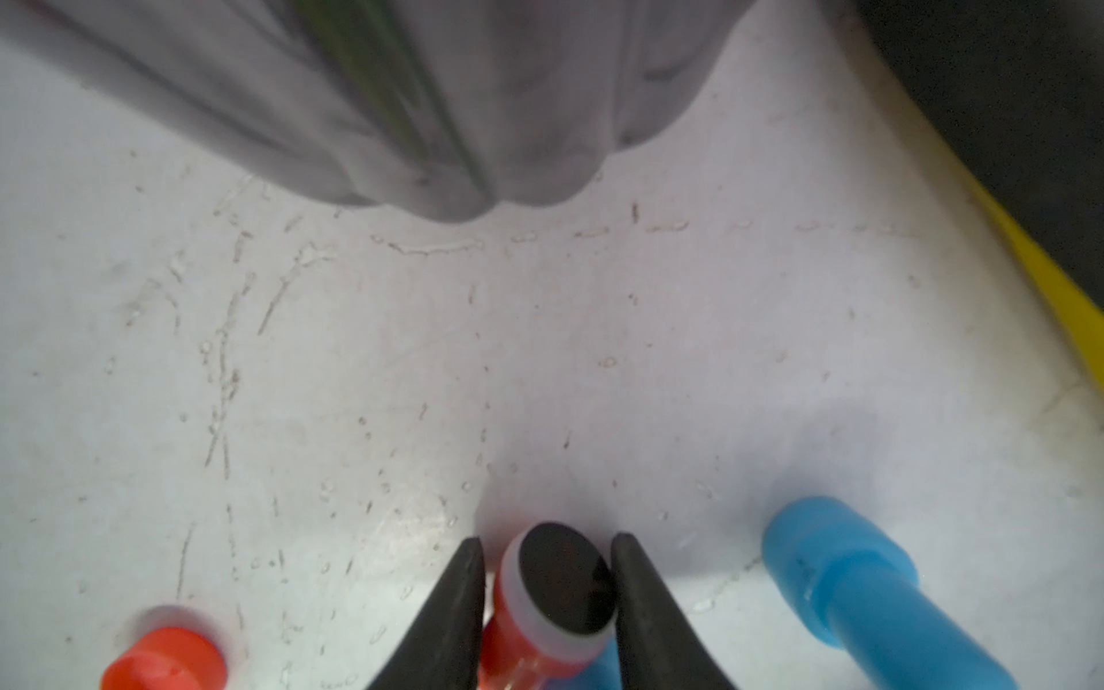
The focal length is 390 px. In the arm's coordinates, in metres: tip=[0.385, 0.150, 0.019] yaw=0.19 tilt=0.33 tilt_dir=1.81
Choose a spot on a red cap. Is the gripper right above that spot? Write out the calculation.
Red cap: at (170, 659)
Going straight down, the gripper lands at: (548, 556)
Error right in the picture ≈ -0.096 m
Error up in the picture ≈ -0.026 m
Picture right, in the arm's axes = (cos(yaw), sin(yaw)) = (cos(0.19), sin(0.19)) = (0.982, 0.189)
Picture up, in the arm's axes = (-sin(yaw), cos(yaw)) = (-0.189, 0.982)
Move = error right × picture right + error up × picture up = -0.096 × (0.982, 0.189) + (-0.026) × (-0.189, 0.982) = (-0.089, -0.044) m
Target = tip + move = (0.385, 0.150) + (-0.089, -0.044) = (0.296, 0.106) m
Distance to move = √((-0.089)² + (-0.044)²) = 0.099 m
Lined up (within 0.02 m)? 0.099 ≥ 0.02, so no
